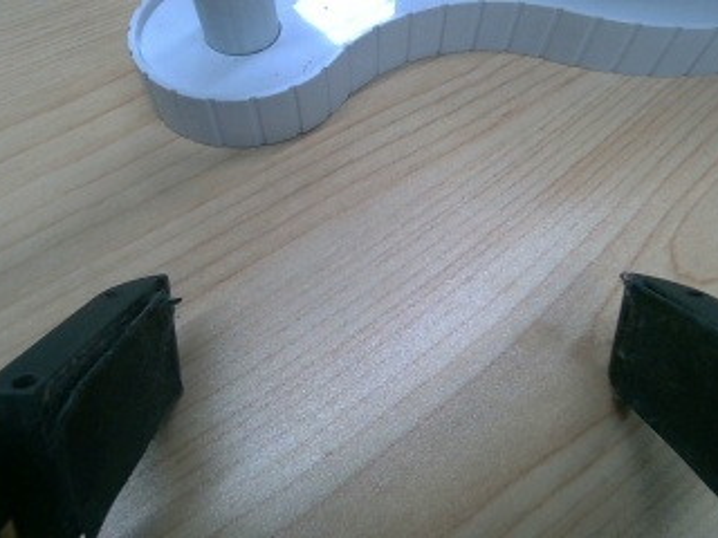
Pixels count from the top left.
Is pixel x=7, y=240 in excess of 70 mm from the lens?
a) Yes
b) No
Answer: a
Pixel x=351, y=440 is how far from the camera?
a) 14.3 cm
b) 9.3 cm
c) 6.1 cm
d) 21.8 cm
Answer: b
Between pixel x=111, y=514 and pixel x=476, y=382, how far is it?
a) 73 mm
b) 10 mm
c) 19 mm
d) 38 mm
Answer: a
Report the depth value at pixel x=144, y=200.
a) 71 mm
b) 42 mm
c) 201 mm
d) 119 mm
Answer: d
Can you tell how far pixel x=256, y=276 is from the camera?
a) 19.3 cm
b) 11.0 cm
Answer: b
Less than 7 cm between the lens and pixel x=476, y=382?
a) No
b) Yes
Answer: a
